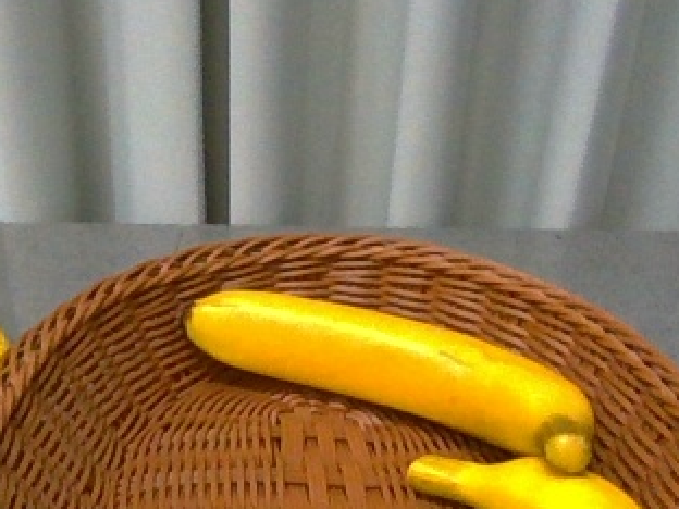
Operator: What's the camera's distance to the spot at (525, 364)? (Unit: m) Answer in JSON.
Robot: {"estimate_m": 0.362}
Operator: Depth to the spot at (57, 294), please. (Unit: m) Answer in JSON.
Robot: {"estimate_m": 0.523}
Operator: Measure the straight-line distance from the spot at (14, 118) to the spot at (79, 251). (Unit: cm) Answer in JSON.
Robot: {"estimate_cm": 11.3}
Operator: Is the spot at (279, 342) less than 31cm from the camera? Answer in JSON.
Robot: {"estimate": false}
